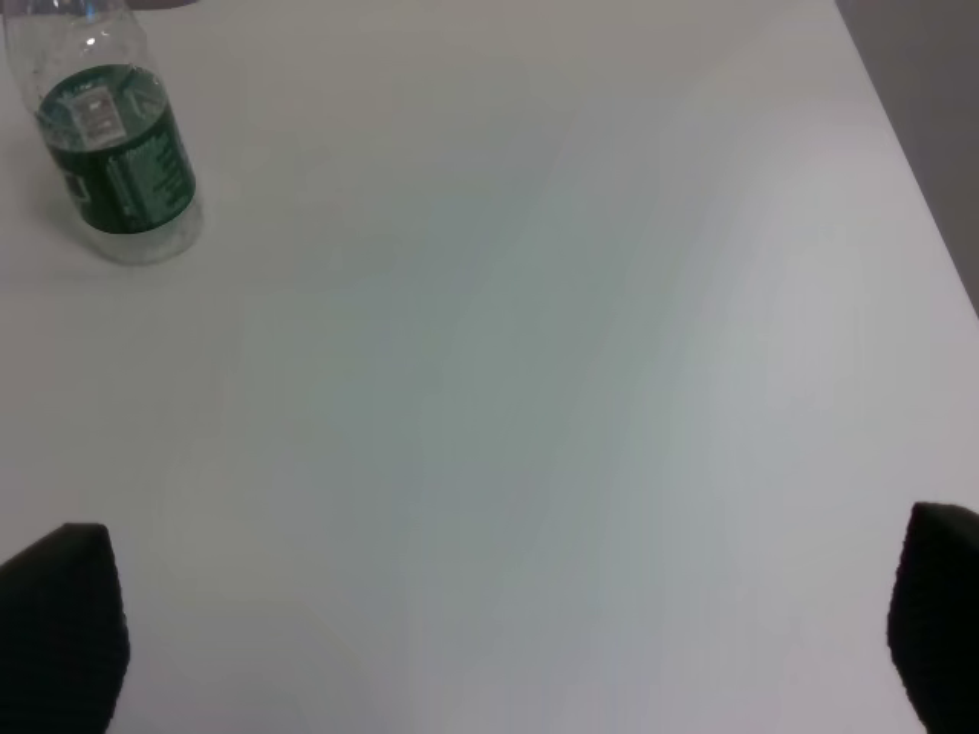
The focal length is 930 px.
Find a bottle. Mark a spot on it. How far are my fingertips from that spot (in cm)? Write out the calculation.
Where the fingertips would meet: pixel (512, 600), depth ≈ 12.0 cm
Bottle: pixel (94, 92), depth ≈ 36.6 cm
Ahead = object depth - fingertip depth = 36.6 - 12.0 = 24.6 cm
Right of the fingertips ≈ -15.8 cm
Down from the fingertips ≈ -13.7 cm
Total distance = √(ahead² + right² + down²) = √(24.6² + (-15.8)² + (-13.7)²) = 32.3 cm
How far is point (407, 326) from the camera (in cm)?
43.7
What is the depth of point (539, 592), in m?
0.358
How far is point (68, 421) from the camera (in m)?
0.390
